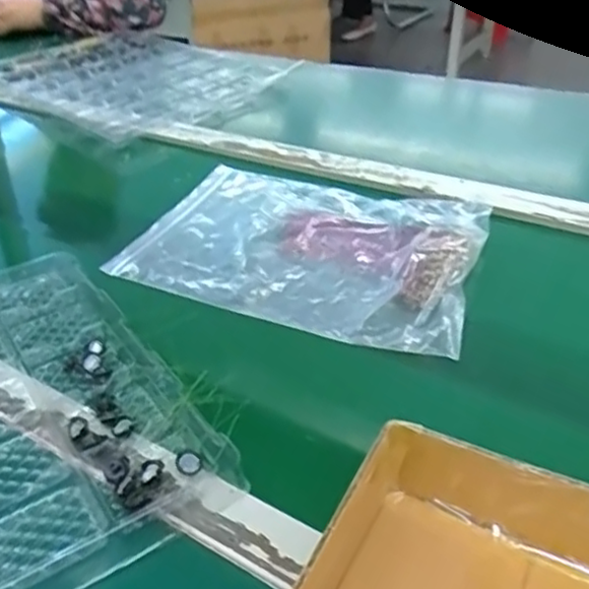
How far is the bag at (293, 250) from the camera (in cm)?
62.4
